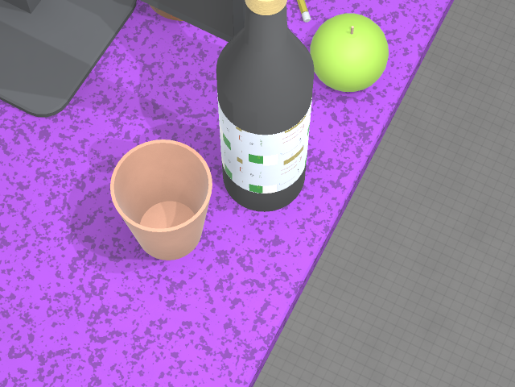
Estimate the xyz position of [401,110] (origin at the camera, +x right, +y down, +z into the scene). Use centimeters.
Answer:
(26.8, -15.3, 214.1)

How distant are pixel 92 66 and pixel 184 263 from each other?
0.22 metres

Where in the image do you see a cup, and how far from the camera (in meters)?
[162, 197], 1.039 meters

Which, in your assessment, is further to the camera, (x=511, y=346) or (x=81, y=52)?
(x=511, y=346)

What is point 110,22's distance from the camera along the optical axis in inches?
44.02

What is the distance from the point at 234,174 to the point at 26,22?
28.0 cm

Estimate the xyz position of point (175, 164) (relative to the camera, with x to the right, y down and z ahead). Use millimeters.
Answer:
(-70, -25, 994)

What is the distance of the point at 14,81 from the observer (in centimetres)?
109.1

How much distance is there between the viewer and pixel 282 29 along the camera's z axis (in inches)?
32.44

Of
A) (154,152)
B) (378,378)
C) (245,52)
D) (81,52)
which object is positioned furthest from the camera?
(378,378)

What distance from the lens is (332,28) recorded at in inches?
41.42

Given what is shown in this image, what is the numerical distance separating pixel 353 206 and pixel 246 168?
1.10 meters

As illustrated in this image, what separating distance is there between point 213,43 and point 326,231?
22.4 cm

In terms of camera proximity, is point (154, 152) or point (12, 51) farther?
point (12, 51)

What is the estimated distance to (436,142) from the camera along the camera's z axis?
83.21 inches

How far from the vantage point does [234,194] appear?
3.406 feet

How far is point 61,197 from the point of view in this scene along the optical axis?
3.450 ft

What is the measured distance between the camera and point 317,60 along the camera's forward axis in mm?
1058
